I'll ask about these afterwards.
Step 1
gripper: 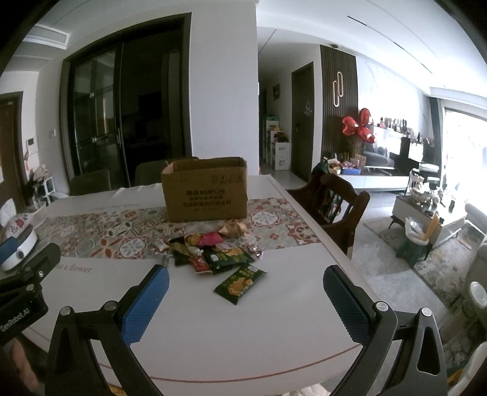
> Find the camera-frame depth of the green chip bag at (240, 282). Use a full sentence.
From where the picture was taken, the green chip bag at (240, 282) is about 0.31 m away.
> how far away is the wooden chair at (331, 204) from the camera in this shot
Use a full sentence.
Along the camera's viewing axis, the wooden chair at (331, 204) is 0.72 m out.
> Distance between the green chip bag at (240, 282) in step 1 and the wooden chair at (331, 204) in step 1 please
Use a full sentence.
The direct distance between the green chip bag at (240, 282) in step 1 and the wooden chair at (331, 204) in step 1 works out to 0.57 m.
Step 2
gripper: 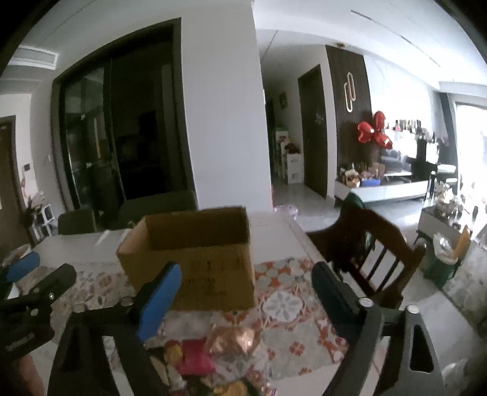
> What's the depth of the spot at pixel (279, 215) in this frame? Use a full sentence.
Judging by eye, the spot at pixel (279, 215) is 0.68 m from the camera.
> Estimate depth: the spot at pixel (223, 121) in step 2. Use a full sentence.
The spot at pixel (223, 121) in step 2 has a depth from the camera of 1.27 m.
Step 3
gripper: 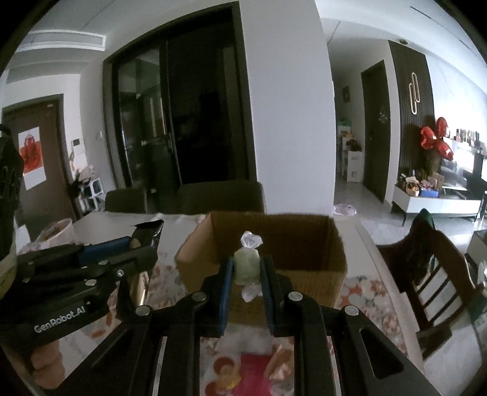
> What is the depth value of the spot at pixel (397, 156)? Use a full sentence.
The depth of the spot at pixel (397, 156) is 1.73 m.
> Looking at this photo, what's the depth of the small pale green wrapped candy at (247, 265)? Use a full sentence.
In this image, the depth of the small pale green wrapped candy at (247, 265) is roughly 0.11 m.
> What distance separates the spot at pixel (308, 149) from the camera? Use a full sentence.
Relative to the camera, the spot at pixel (308, 149) sits at a depth of 1.25 m.
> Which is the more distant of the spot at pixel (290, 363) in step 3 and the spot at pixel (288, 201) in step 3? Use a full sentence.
Of the spot at pixel (290, 363) in step 3 and the spot at pixel (288, 201) in step 3, the camera is farther from the spot at pixel (288, 201) in step 3.
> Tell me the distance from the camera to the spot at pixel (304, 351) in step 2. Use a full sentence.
The depth of the spot at pixel (304, 351) in step 2 is 0.22 m.
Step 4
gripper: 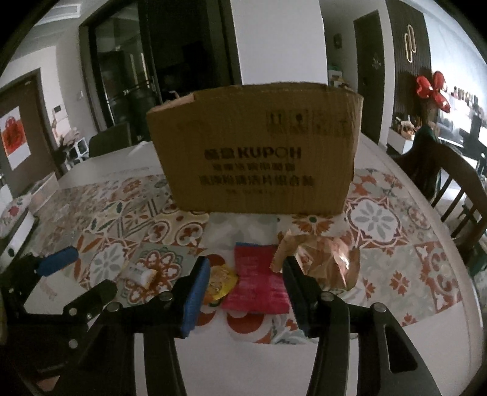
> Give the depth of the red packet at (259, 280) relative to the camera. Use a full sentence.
From the lens, the red packet at (259, 280) is about 0.15 m away.
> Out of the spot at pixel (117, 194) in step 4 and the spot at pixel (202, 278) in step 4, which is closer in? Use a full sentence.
Between the spot at pixel (117, 194) in step 4 and the spot at pixel (202, 278) in step 4, the one closer to the camera is the spot at pixel (202, 278) in step 4.
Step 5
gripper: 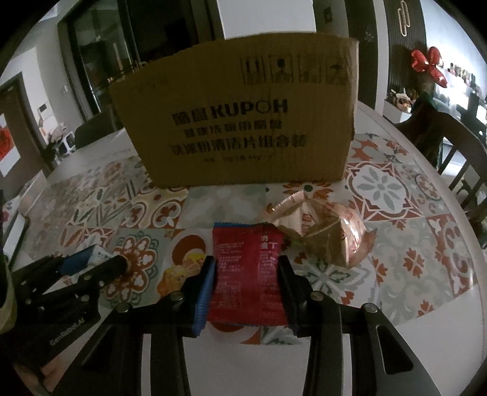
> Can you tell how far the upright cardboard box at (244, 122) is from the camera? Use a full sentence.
The estimated depth of the upright cardboard box at (244, 122) from the camera is 0.15 m.
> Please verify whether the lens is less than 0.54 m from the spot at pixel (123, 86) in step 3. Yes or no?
No
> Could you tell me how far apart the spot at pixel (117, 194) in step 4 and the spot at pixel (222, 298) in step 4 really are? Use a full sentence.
The estimated distance from the spot at pixel (222, 298) in step 4 to the spot at pixel (117, 194) in step 4 is 0.35 m.
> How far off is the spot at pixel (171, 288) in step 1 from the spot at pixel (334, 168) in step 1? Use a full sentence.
The 3D distance between the spot at pixel (334, 168) in step 1 and the spot at pixel (171, 288) in step 1 comes to 2.43 m.
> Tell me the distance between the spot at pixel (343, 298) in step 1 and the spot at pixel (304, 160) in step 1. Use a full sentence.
From the spot at pixel (343, 298) in step 1 to the spot at pixel (304, 160) in step 1 it is 3.38 m.
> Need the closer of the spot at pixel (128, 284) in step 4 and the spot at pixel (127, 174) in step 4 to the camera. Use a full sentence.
Checking the spot at pixel (128, 284) in step 4 against the spot at pixel (127, 174) in step 4, the one with less depth is the spot at pixel (128, 284) in step 4.
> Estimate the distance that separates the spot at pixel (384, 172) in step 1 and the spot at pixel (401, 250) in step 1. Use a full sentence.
The spot at pixel (384, 172) in step 1 and the spot at pixel (401, 250) in step 1 are 1.87 m apart.
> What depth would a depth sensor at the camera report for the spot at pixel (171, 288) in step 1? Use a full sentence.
The distance between the camera and the spot at pixel (171, 288) in step 1 comes out to 0.31 m.
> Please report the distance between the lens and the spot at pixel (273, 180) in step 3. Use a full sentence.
The depth of the spot at pixel (273, 180) in step 3 is 1.40 m.
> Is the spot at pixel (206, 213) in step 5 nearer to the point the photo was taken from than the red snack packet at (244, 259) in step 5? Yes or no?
No
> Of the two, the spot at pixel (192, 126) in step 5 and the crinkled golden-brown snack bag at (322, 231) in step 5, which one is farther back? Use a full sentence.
Of the spot at pixel (192, 126) in step 5 and the crinkled golden-brown snack bag at (322, 231) in step 5, the camera is farther from the spot at pixel (192, 126) in step 5.
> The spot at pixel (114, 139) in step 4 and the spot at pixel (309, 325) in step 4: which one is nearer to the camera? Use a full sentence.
Of the spot at pixel (114, 139) in step 4 and the spot at pixel (309, 325) in step 4, nearest the camera position is the spot at pixel (309, 325) in step 4.
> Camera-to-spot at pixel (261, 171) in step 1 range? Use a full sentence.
The estimated depth of the spot at pixel (261, 171) in step 1 from the camera is 3.67 m.
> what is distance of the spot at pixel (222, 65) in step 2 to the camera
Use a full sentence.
From the lens, the spot at pixel (222, 65) in step 2 is about 1.10 m away.
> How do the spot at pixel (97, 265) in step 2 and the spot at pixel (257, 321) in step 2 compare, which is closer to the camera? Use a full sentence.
Measured from the camera, the closer of the spot at pixel (97, 265) in step 2 and the spot at pixel (257, 321) in step 2 is the spot at pixel (257, 321) in step 2.
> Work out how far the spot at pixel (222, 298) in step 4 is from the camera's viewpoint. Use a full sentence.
The camera depth at the spot at pixel (222, 298) in step 4 is 0.15 m.
